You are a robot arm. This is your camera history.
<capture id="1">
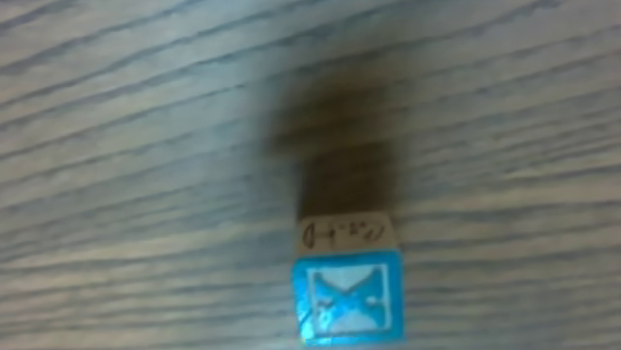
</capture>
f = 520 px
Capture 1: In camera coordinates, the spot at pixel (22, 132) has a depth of 164 mm.
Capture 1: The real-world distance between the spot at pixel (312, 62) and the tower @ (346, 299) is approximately 70 mm.
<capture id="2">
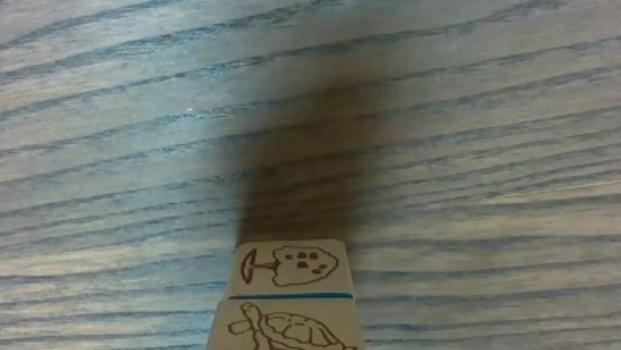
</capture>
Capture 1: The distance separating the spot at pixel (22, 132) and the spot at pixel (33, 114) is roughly 7 mm.
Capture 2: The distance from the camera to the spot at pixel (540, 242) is 144 mm.
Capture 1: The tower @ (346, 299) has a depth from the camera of 136 mm.
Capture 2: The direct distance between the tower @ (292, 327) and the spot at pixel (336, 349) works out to 12 mm.
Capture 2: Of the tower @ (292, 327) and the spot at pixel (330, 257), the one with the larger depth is the spot at pixel (330, 257).
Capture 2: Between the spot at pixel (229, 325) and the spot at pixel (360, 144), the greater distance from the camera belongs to the spot at pixel (360, 144).
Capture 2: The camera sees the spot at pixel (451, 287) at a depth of 147 mm.
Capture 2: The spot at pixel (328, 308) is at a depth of 110 mm.
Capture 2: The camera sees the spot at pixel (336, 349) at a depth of 94 mm.
